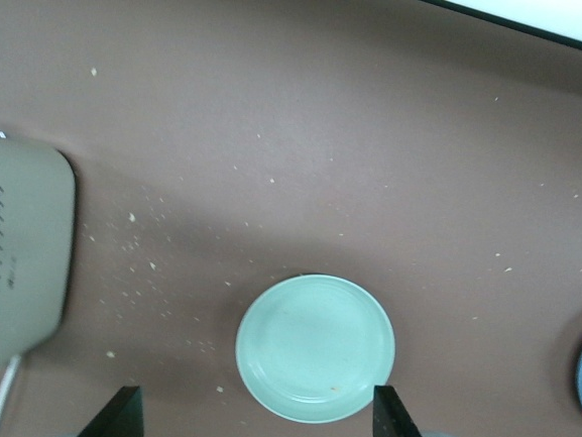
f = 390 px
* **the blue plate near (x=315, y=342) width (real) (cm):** 20
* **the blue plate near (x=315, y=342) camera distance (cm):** 51
